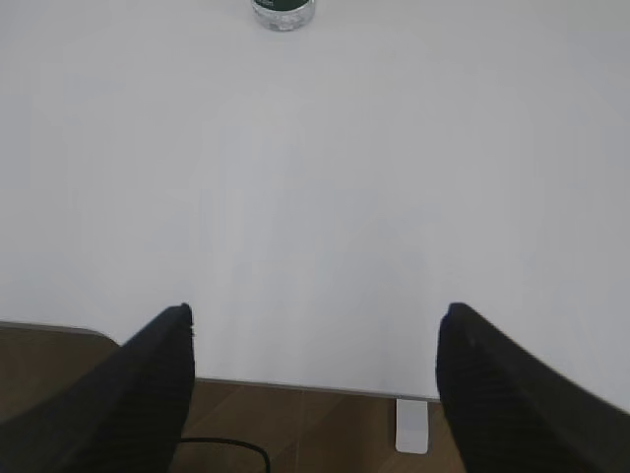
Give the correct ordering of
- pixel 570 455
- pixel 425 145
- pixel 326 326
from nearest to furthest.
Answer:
pixel 570 455 < pixel 326 326 < pixel 425 145

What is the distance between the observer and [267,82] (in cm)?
42.1

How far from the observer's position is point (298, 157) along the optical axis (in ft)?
1.271

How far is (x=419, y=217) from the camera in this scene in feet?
1.195

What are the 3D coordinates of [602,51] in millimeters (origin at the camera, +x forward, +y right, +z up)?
(440, 258, 151)

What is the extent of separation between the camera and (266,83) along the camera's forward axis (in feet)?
1.379

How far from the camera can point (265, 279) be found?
1.121 feet

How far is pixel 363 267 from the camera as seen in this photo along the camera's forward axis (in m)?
0.346

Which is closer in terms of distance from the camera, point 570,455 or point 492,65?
point 570,455

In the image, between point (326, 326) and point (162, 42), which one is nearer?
point (326, 326)

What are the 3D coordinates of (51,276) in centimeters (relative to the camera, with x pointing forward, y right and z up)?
(34.1, -18.6, -4.0)

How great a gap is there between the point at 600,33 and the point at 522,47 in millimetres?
78

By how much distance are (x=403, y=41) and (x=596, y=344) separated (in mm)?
293

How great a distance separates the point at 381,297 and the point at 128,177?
21.4 centimetres

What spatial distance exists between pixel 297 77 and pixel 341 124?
2.47 inches

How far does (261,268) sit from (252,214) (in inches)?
1.75

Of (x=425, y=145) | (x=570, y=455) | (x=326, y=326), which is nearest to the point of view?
(x=570, y=455)

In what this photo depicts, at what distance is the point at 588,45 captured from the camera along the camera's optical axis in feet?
1.454

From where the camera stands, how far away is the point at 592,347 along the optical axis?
32.3cm

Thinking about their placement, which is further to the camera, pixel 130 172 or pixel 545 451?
pixel 130 172

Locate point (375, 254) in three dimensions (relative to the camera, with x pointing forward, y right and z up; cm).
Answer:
(35.1, 4.2, -2.6)

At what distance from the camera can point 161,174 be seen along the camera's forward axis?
1.242ft

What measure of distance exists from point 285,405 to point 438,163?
0.815m
